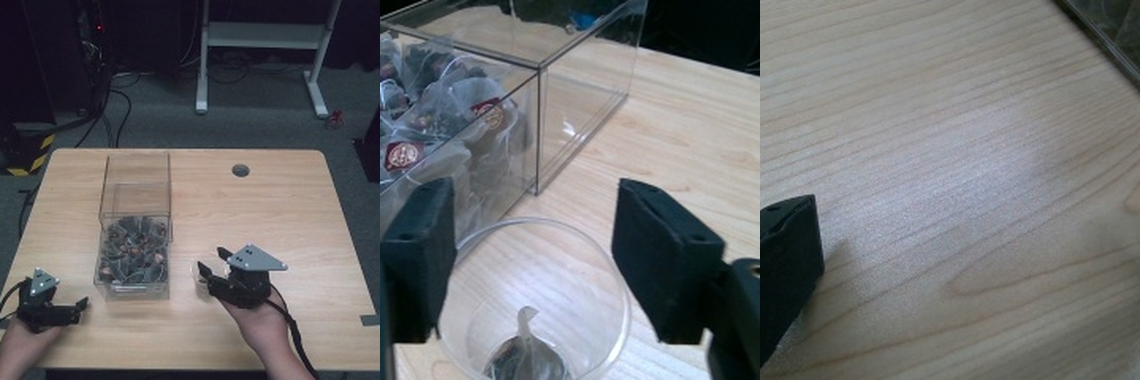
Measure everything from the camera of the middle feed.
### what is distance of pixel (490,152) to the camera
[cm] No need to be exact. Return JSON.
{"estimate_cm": 22}

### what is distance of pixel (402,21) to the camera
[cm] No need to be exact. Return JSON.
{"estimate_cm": 28}

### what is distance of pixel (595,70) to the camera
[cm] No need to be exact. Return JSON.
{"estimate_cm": 30}

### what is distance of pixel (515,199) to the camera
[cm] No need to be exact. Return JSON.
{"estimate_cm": 28}

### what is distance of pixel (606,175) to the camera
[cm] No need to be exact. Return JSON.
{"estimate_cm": 32}

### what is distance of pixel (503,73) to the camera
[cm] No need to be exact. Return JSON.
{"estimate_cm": 23}

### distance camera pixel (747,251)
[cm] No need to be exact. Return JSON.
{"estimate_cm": 27}

